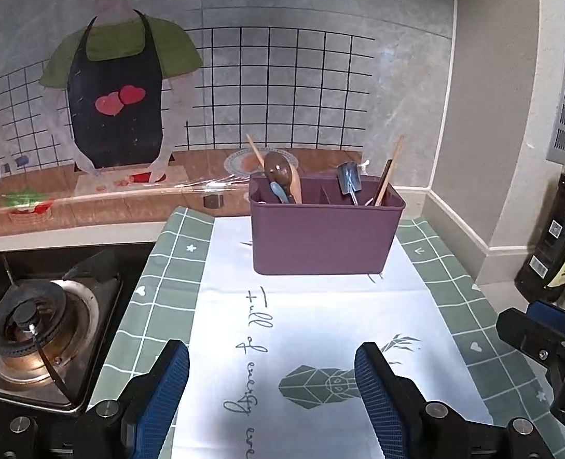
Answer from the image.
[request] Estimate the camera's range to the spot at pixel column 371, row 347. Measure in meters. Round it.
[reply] 0.11
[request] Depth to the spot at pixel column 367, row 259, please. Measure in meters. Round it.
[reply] 0.41
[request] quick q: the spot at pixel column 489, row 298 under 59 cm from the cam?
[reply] Yes
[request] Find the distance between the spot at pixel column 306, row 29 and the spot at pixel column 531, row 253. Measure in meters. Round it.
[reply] 0.48
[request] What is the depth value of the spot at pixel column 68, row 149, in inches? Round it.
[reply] 17
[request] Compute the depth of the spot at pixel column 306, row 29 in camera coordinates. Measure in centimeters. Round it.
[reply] 40
